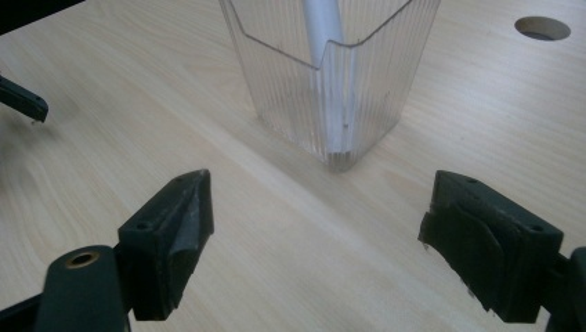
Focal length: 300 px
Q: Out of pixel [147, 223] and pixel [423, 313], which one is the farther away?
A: Pixel [423, 313].
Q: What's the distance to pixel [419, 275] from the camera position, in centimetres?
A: About 17.7 centimetres.
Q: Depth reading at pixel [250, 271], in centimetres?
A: About 18.7 centimetres.
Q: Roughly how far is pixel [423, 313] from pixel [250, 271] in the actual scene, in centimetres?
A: About 10.2 centimetres.
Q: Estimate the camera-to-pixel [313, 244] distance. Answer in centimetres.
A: About 19.4 centimetres.
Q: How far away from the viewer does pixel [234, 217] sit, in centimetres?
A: About 21.1 centimetres.
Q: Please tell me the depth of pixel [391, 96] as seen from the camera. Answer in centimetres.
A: About 20.6 centimetres.
